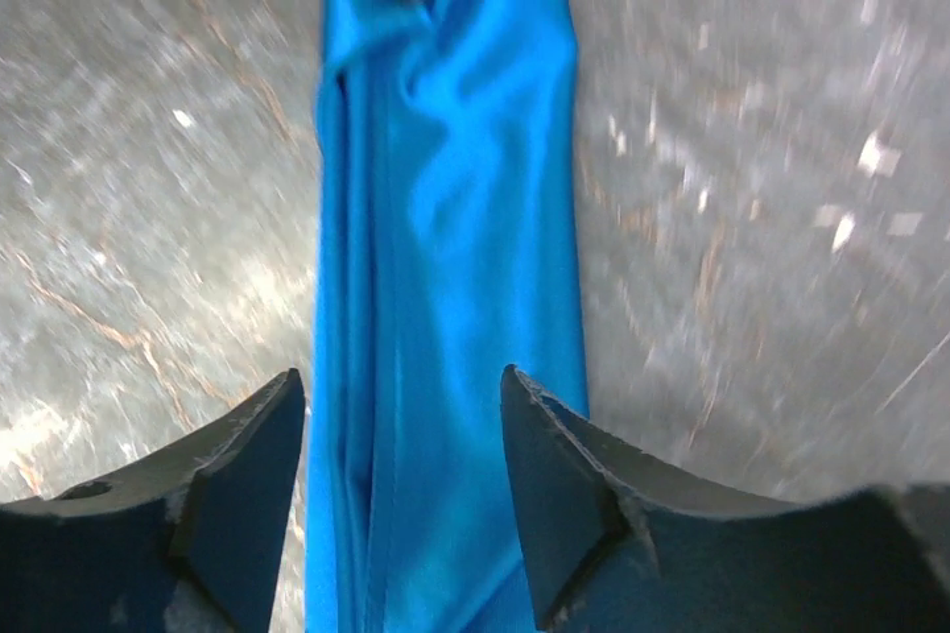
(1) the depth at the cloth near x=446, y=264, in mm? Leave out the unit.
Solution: 182
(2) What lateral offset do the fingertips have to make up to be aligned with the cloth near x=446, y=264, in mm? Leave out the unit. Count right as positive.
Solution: +14
